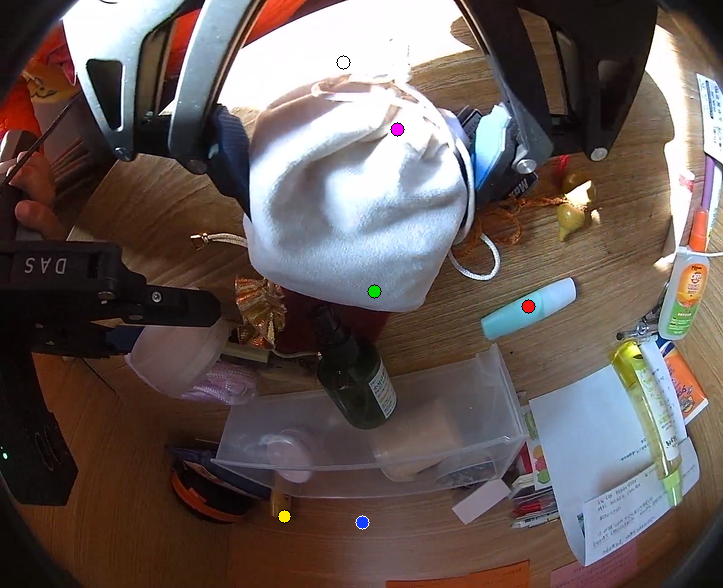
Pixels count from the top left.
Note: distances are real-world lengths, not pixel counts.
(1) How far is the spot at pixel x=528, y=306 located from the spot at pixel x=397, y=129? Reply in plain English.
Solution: Going straight from the spot at pixel x=528, y=306 to the spot at pixel x=397, y=129 covers 0.137 m.
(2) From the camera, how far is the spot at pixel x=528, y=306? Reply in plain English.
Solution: From the lens, the spot at pixel x=528, y=306 is about 0.154 m away.
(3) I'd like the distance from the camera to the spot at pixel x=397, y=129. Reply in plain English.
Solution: The distance between the camera and the spot at pixel x=397, y=129 comes out to 0.074 m.
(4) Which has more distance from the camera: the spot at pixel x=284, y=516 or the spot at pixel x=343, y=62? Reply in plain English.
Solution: Of the spot at pixel x=343, y=62 and the spot at pixel x=284, y=516, the one with the larger depth is the spot at pixel x=284, y=516.
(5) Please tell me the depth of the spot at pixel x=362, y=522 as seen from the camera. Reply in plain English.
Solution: Along the camera's viewing axis, the spot at pixel x=362, y=522 is 0.331 m out.
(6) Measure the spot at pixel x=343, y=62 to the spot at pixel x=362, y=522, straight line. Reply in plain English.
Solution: The direct distance between the spot at pixel x=343, y=62 and the spot at pixel x=362, y=522 works out to 0.516 m.
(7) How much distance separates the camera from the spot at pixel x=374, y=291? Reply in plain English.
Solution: The range from the camera to the spot at pixel x=374, y=291 is 0.112 m.
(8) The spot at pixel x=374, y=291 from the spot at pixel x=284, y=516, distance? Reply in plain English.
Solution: In the real scene, the spot at pixel x=374, y=291 and the spot at pixel x=284, y=516 are separated by 0.454 m, point to point.
